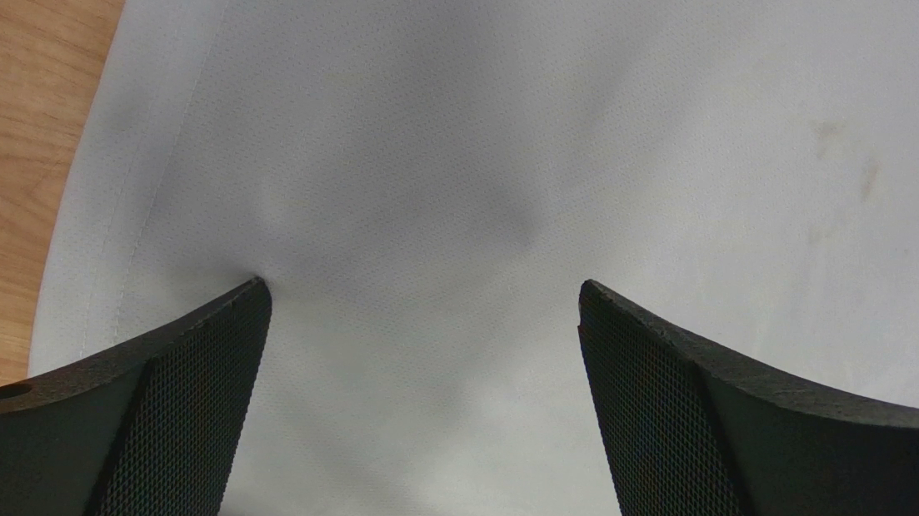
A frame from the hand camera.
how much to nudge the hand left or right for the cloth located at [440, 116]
0.5 cm right
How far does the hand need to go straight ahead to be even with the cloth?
3.5 cm
